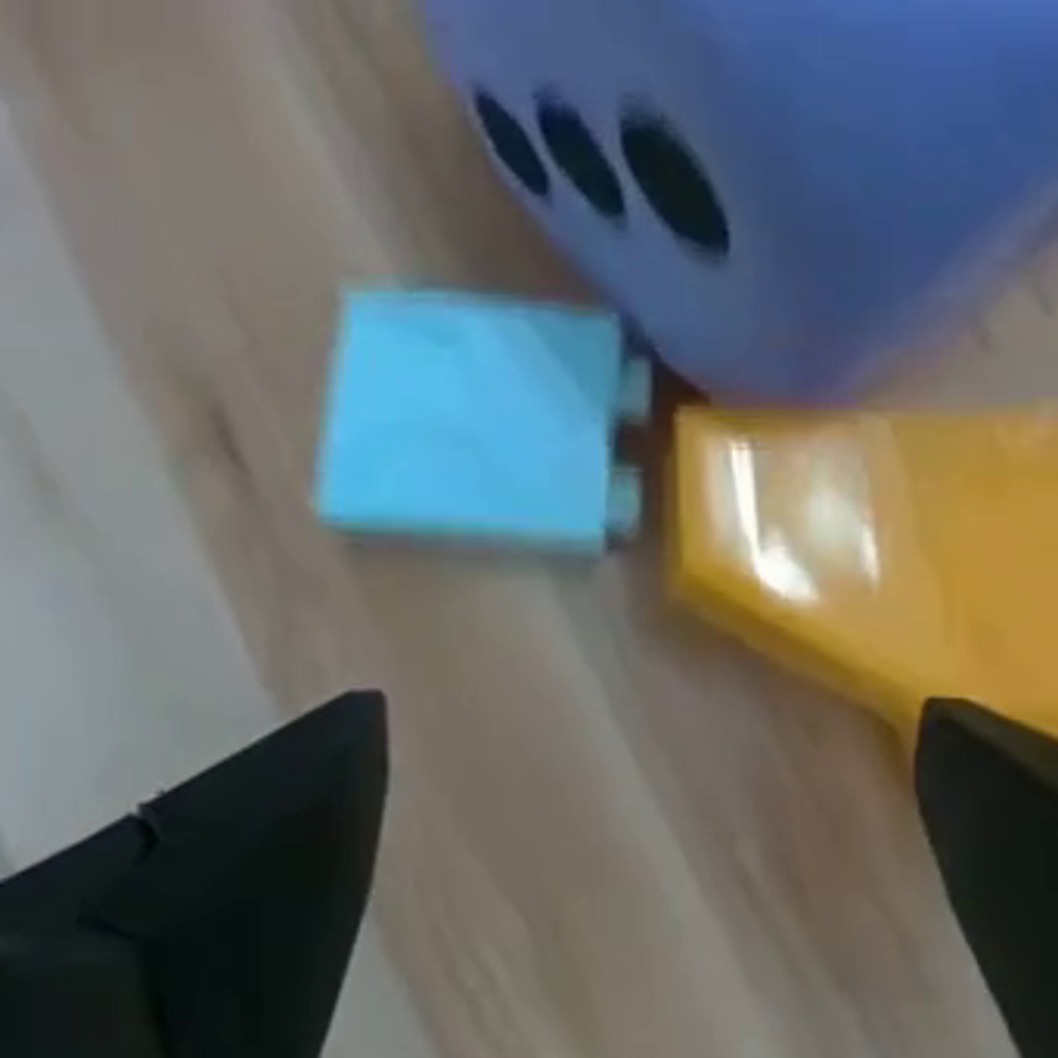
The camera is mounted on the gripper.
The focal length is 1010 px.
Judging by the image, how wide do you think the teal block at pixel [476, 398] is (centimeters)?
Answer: About 3.8 centimeters
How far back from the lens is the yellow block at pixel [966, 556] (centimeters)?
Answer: About 11.7 centimeters
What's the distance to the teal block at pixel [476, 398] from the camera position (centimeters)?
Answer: About 13.6 centimeters
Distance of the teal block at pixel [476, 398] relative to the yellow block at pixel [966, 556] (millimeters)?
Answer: About 65 millimeters
